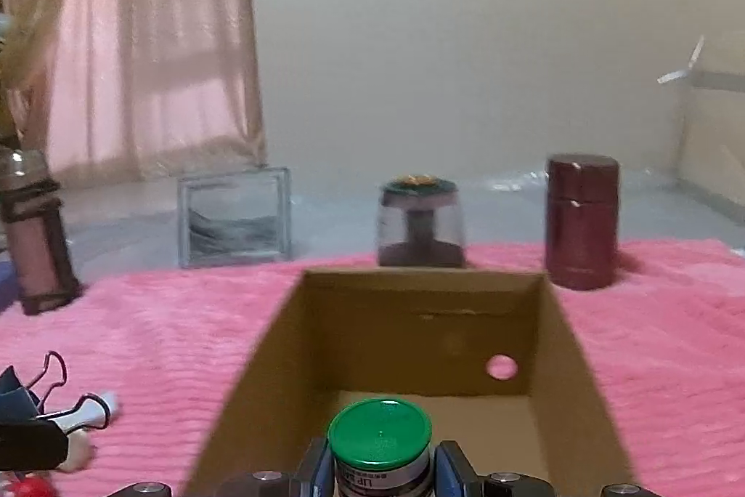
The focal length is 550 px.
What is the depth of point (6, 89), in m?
1.614
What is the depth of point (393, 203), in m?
0.733
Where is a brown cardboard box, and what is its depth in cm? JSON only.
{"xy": [420, 336], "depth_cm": 49.4}
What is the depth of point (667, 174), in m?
1.476
